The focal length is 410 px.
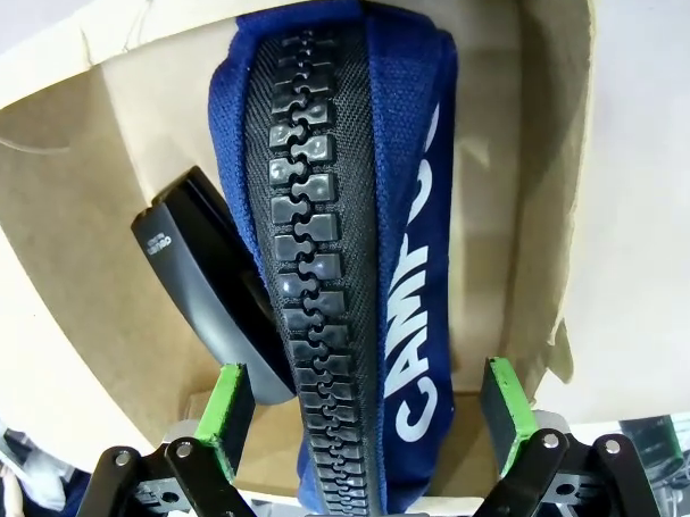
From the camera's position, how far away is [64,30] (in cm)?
7.1

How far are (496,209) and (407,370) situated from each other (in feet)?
0.270

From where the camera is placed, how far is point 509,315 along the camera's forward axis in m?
0.191

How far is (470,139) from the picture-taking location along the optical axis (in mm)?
158

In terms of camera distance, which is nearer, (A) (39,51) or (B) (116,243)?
(A) (39,51)

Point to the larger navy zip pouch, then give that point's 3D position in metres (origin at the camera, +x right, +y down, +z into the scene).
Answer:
(412, 158), at (0.014, -0.022, 0.087)

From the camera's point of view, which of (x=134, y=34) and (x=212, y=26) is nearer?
(x=134, y=34)

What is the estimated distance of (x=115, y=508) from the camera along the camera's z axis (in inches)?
2.81

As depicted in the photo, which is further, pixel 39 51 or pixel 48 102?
pixel 48 102

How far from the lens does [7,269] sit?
0.409ft

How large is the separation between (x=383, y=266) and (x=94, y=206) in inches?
5.83

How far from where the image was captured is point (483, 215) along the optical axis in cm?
17.7

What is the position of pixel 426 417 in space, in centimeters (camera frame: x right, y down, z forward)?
(4.0, 7.7, 18.9)

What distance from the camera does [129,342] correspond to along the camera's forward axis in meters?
0.191

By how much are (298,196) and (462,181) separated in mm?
109

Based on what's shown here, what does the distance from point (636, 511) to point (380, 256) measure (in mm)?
81

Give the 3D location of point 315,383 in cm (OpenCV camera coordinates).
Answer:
(-0.7, 2.9, 9.3)

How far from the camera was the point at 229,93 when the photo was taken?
8.4 centimetres

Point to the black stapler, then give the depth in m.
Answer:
(202, 273), 0.176 m
